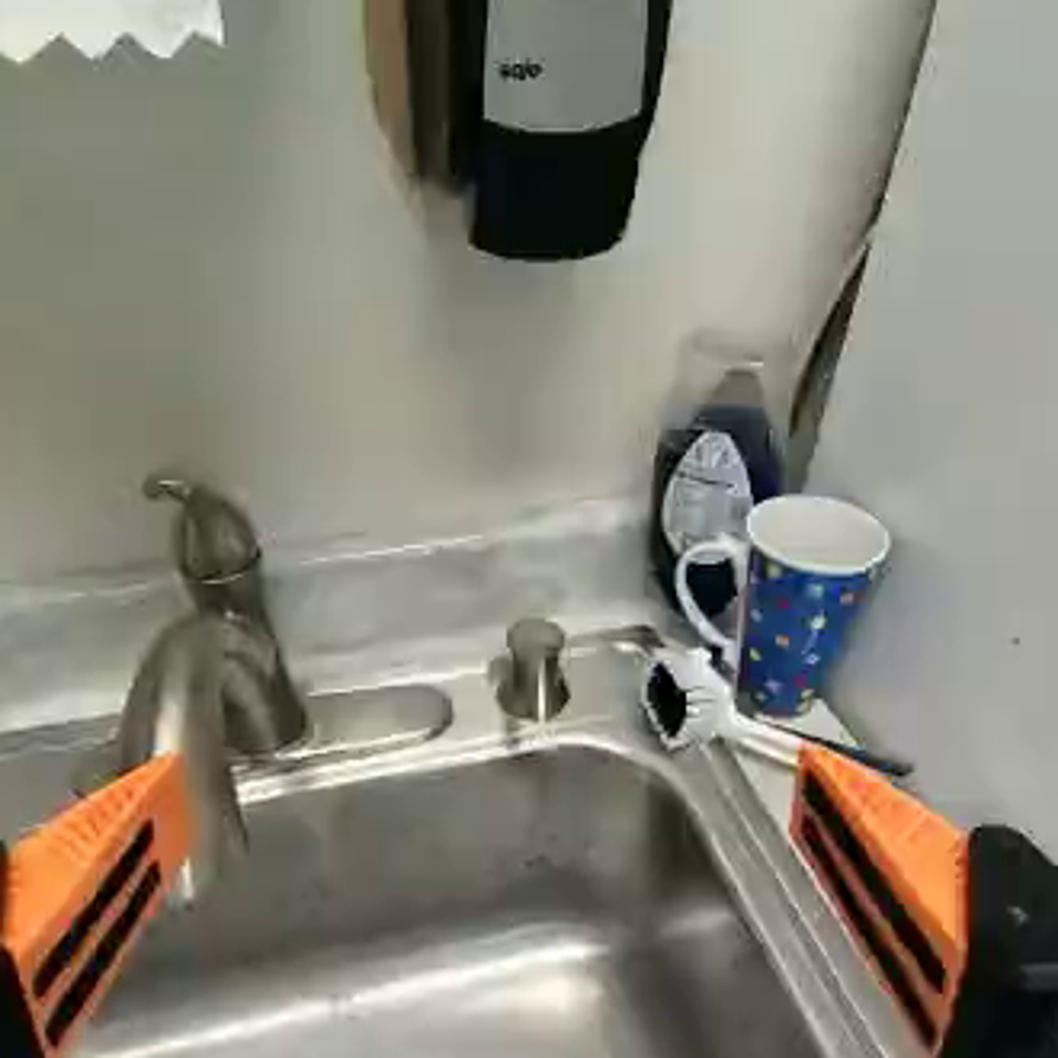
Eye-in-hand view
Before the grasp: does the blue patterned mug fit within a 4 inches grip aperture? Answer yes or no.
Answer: no
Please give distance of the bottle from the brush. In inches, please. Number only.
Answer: 6.3
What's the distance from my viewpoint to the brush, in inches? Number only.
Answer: 20.0
